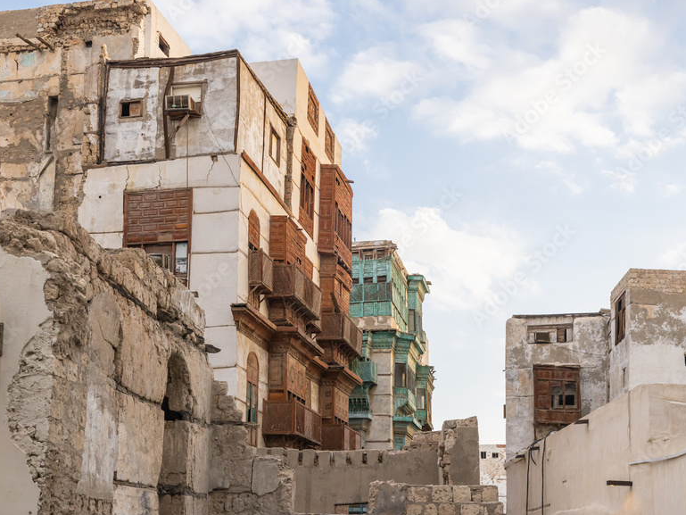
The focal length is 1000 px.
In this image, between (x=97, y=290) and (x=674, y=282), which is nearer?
(x=97, y=290)

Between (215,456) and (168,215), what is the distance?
1147cm

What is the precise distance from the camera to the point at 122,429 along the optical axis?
31.1ft

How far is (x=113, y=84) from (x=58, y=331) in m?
16.7

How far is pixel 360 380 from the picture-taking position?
31.1 m

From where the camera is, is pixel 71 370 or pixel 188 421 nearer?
pixel 71 370

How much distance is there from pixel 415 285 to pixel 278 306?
743 inches

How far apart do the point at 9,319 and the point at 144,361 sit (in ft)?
7.69

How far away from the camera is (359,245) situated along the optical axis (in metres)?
39.5

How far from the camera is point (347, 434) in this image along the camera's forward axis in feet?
90.5

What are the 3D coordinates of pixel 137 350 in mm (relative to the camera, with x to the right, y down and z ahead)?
(-2050, 927, 9883)

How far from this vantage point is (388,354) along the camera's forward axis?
123ft

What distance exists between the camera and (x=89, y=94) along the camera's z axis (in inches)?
927

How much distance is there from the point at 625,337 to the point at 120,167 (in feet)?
54.8

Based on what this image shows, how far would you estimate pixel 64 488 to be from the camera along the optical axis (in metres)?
7.82

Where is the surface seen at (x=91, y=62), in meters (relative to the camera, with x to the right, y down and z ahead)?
(-6.05, -4.68, 23.78)

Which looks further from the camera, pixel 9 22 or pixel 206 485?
pixel 9 22

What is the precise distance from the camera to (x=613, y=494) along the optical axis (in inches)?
523

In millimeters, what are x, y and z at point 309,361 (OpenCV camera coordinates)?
(-892, 2819, 26856)

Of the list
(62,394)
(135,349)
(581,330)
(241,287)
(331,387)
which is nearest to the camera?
(62,394)

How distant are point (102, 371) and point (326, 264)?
20811 millimetres

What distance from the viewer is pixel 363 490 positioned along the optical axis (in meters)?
19.9

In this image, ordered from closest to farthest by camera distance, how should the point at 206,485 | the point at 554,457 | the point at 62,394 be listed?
the point at 62,394 < the point at 206,485 < the point at 554,457
